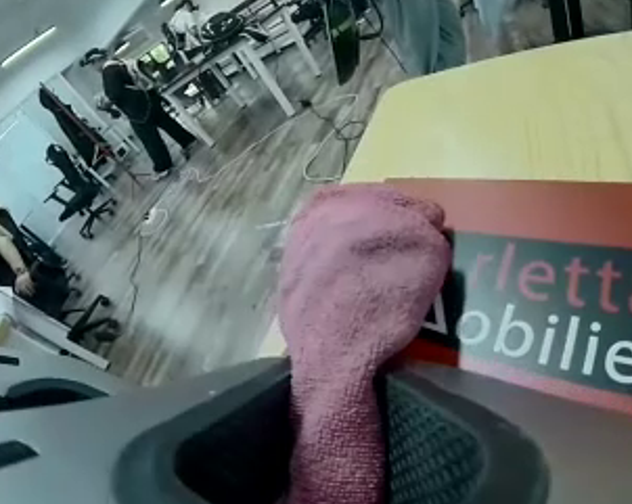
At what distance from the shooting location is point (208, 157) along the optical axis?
115.49 inches

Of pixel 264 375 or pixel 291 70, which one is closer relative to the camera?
pixel 264 375

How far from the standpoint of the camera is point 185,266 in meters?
1.934

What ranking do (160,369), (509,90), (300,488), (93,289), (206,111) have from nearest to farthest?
(300,488)
(509,90)
(160,369)
(93,289)
(206,111)

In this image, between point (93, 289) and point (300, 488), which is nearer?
point (300, 488)

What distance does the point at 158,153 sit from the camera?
10.987ft

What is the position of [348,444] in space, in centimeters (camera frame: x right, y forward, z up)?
(0.8, 8.2, -5.3)

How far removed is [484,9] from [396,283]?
5.128 ft

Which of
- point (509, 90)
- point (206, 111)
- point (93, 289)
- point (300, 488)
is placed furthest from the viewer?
point (206, 111)

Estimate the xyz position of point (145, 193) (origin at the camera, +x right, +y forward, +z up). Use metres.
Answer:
(-1.984, 3.403, 0.626)

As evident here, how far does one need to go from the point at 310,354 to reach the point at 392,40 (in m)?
1.300

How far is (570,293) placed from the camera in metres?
0.094

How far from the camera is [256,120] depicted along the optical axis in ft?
9.306

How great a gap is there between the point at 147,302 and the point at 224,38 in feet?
6.284

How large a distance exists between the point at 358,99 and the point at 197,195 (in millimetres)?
1494

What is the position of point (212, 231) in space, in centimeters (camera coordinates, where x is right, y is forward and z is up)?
(-66.9, 200.0, 12.4)

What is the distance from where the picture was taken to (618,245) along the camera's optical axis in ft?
0.291

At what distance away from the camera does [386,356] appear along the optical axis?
9.1cm

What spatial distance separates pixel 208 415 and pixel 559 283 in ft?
0.392

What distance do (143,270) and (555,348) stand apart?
2.537 metres

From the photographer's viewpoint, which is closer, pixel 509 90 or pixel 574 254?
pixel 574 254

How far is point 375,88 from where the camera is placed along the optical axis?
1.985 metres

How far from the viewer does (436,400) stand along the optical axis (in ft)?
0.240
